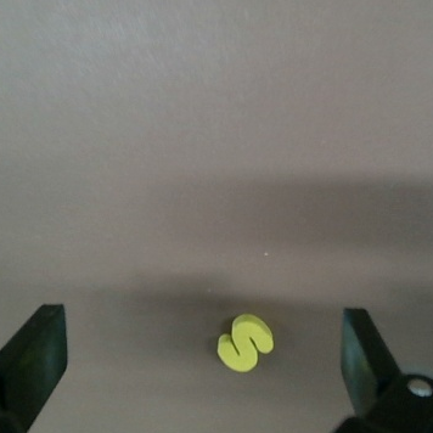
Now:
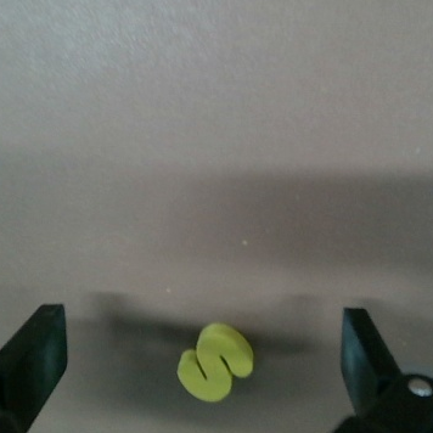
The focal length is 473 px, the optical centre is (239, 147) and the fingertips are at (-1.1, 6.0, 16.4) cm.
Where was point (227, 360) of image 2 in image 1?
[255, 340]
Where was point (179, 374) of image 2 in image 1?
[219, 351]
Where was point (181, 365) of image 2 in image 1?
[220, 345]
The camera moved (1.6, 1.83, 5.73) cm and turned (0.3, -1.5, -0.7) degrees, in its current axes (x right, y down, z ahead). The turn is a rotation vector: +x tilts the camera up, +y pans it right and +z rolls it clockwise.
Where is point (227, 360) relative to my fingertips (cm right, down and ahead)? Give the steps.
In image 1: (255, 340)
Lens distortion: small
With the camera's turn undone = (255, 340) rotated by (-0.3, 1.5, 0.7) degrees = (265, 343)
Disparity in x = 265 - 227 = 38 px
Pixels from centre = 265 - 239 = 26 px
Depth = (focal length × move right - pixels from centre × move ahead) / disparity = (473 × 1.6 - 26 × 5.73) / 38 = (756.8 - 148.98) / 38 = 607.82 / 38 = 16.0 cm
Right of the camera = (x - centre x) × depth / focal length = (227 - 239) × 16.0 / 473 = -0.4 cm
Down from the camera = (y - centre y) × depth / focal length = (360 - 147) × 16.0 / 473 = 7.2 cm
Offset = (right, down, depth) - fingertips = (-0.4, 7.2, 16.0) - (-1.1, 6.0, 16.4) = (0.7, 1.2, -0.4) cm
Between the fingers? maybe
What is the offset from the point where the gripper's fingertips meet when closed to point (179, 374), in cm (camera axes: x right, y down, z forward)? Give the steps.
In image 1: (219, 351)
Lens distortion: small
With the camera's turn undone = (219, 351) rotated by (-0.3, 1.5, 0.7) degrees = (229, 354)
Disparity in x = 229 - 179 = 50 px
Pixels from centre = 229 - 239 = -10 px
Depth = (focal length × move right - pixels from centre × move ahead) / disparity = (473 × 1.6 - (-10) × 5.73) / 50 = (756.8 - (-57.3)) / 50 = 814.1 / 50 = 16.3 cm
Right of the camera = (x - centre x) × depth / focal length = (179 - 239) × 16.3 / 473 = -2.1 cm
Down from the camera = (y - centre y) × depth / focal length = (374 - 147) × 16.3 / 473 = 7.8 cm
Offset = (right, down, depth) - fingertips = (-2.1, 7.8, 16.3) - (-1.1, 6.0, 16.4) = (-1.0, 1.8, -0.1) cm
Between the fingers? no
